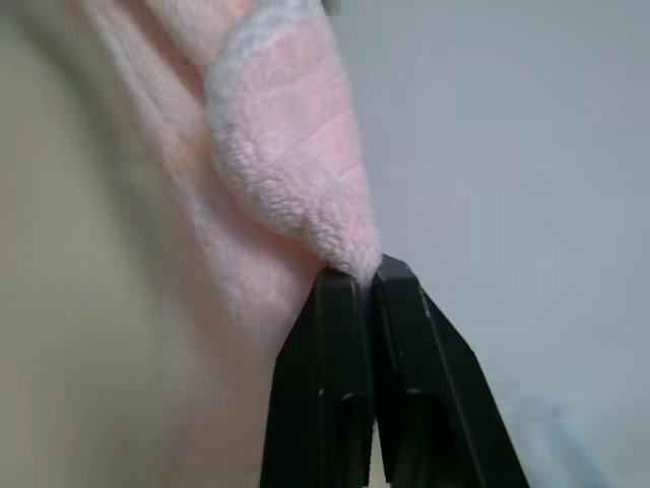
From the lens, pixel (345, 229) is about 3.0 in away.
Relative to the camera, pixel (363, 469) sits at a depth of 2.5 in.
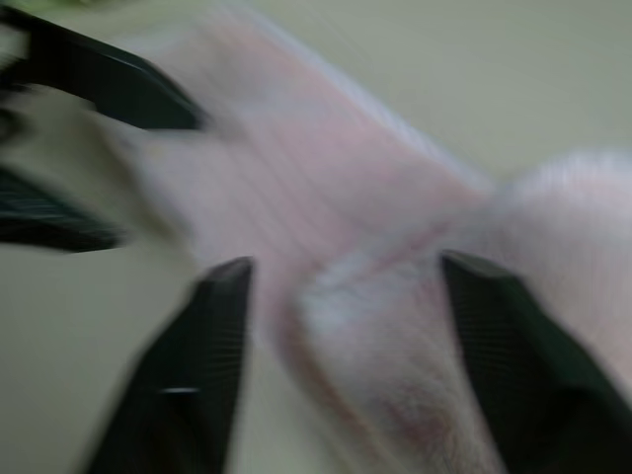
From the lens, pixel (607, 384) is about 2.4 in away.
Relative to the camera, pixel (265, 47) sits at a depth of 9.1 in.
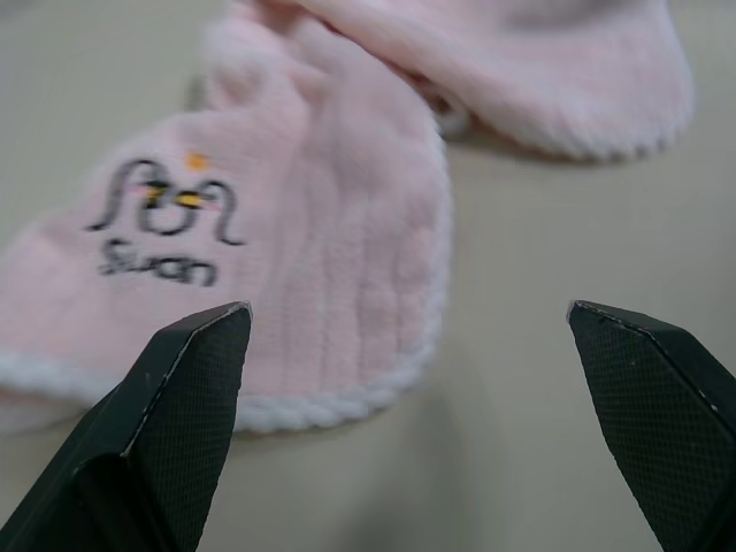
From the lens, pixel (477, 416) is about 5.0 in away.
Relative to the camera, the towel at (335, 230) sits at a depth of 6.5 in.
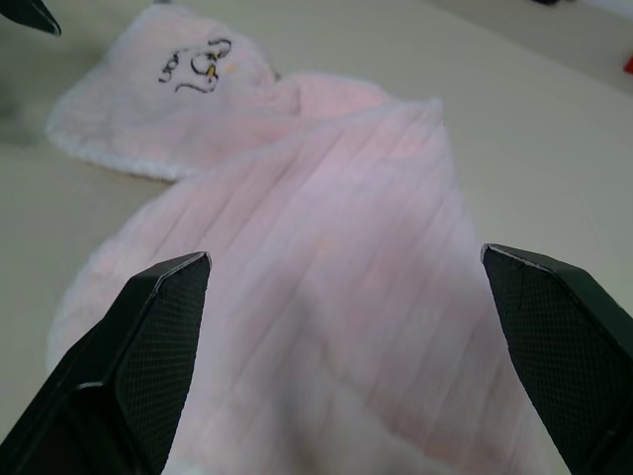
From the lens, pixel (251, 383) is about 5.5 in away.
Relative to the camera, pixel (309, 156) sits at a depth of 8.1 in.
